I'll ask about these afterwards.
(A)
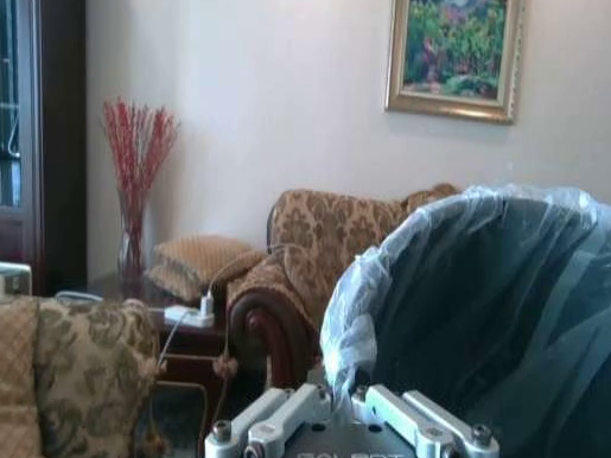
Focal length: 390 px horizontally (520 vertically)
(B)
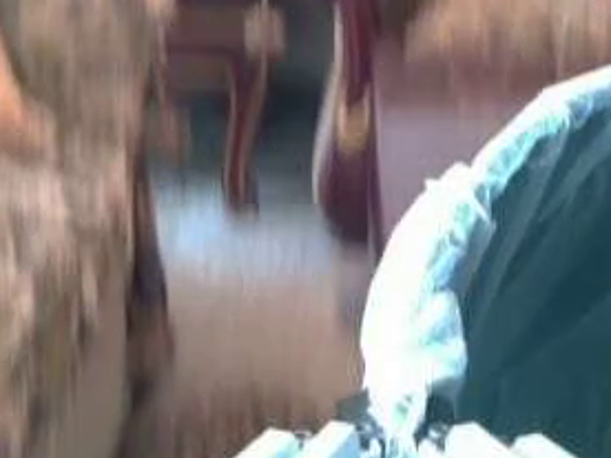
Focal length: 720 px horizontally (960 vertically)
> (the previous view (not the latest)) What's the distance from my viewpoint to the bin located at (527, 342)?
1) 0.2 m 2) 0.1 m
1)
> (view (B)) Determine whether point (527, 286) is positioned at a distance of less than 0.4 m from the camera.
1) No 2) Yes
2)
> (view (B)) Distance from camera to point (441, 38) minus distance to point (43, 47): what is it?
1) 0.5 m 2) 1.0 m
1)
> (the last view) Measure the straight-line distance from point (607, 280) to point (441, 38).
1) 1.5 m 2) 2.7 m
1)
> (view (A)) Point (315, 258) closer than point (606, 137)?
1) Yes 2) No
1)
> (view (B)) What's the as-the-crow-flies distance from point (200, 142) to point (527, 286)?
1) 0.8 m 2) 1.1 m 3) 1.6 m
3)
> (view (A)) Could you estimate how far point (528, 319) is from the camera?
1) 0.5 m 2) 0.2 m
2)
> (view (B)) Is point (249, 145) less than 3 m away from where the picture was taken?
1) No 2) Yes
2)
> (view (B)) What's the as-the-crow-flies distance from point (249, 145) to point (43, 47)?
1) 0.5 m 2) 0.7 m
2)
